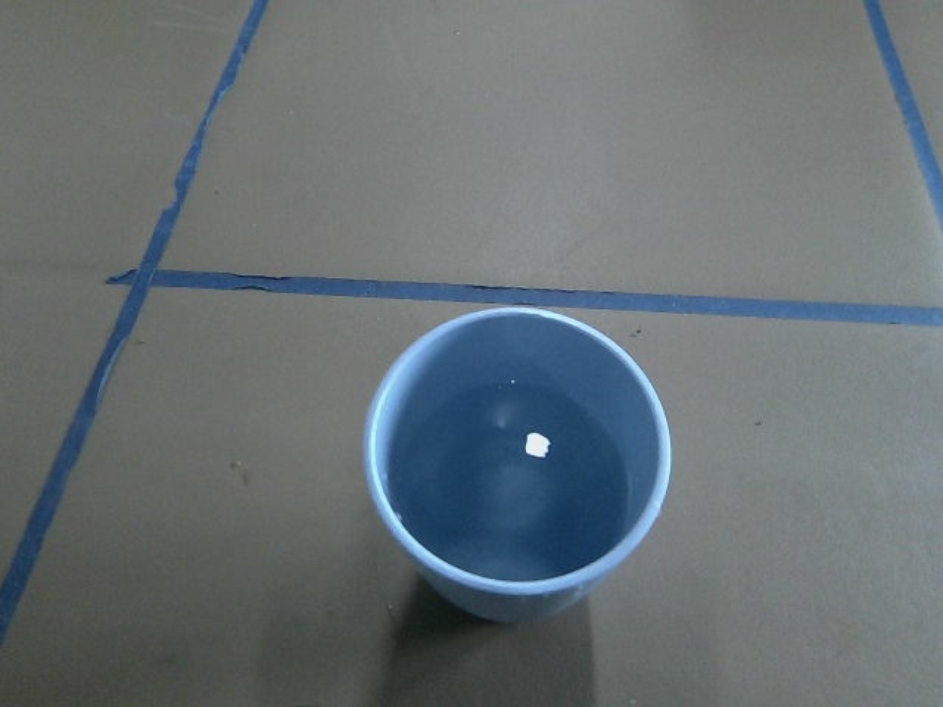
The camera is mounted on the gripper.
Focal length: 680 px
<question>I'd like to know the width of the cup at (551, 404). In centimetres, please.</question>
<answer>7.8</answer>
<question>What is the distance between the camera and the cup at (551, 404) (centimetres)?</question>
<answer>22.3</answer>
